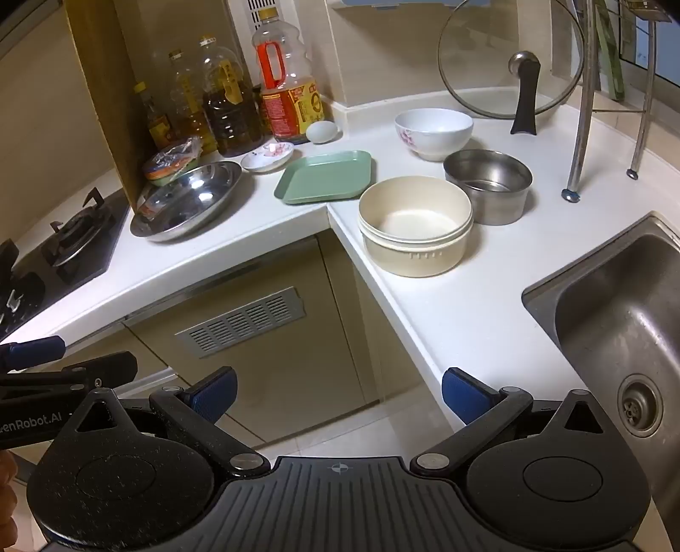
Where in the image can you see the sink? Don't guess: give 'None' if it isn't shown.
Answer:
(604,323)
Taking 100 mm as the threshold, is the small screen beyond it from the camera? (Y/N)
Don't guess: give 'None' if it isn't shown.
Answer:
None
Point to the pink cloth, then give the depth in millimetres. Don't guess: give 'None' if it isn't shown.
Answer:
None
